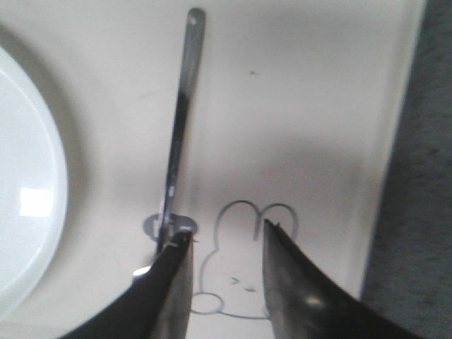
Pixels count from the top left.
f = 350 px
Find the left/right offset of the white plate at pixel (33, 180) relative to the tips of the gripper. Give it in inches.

4.3 inches left

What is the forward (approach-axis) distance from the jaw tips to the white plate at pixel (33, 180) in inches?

around 3.2 inches

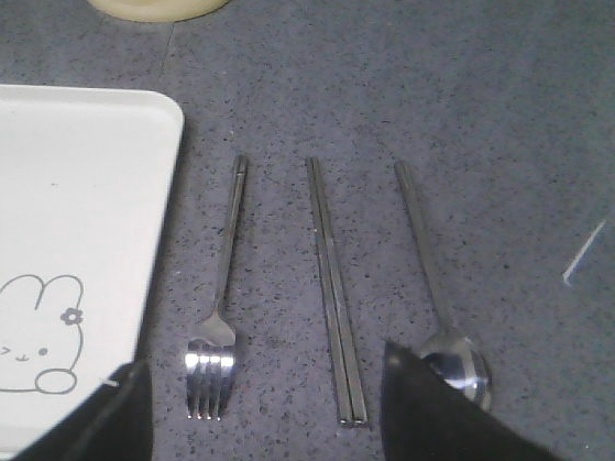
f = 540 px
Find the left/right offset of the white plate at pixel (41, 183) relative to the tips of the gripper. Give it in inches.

5.9 inches left

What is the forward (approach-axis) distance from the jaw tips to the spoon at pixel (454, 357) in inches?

around 6.0 inches

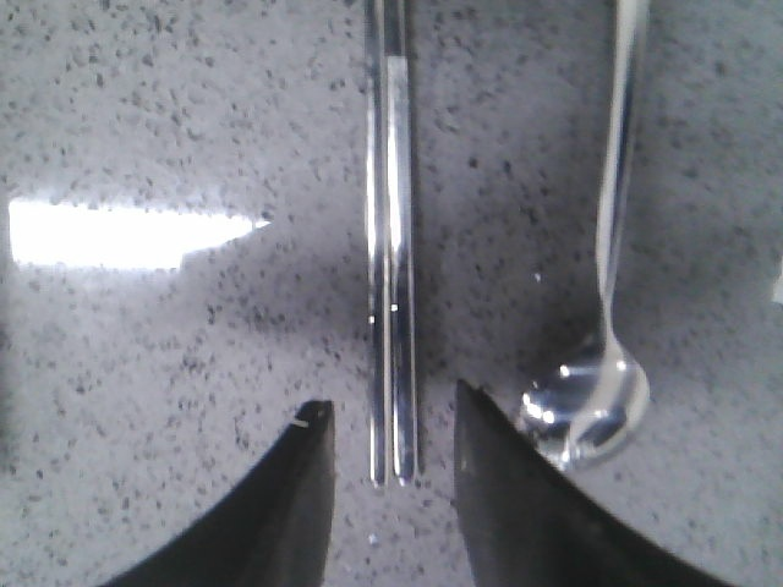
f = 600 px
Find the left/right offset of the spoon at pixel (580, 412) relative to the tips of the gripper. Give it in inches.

2.1 inches right

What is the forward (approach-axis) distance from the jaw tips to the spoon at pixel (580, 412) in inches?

around 2.1 inches

